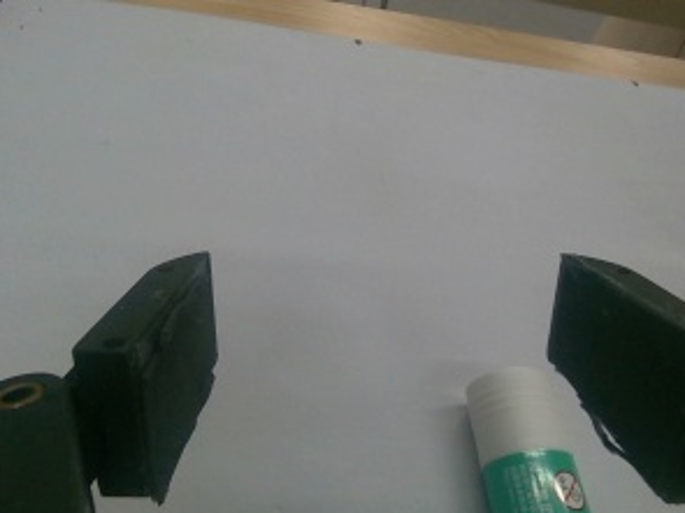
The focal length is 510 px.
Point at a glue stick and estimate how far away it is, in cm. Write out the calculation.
Location: (535, 490)
Endpoints: (485, 483), (572, 457)
Apparent size = sqrt((572 - 485)^2 + (483 - 457)^2) = 91 px
Actual size ≈ 2.5 cm
Distance from the camera = focal length * actual size / apparent size = 510 * 2.5 / 91 = 14.0 cm
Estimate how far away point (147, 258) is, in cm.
18.6
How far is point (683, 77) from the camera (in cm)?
43.2
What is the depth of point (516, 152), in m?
0.274
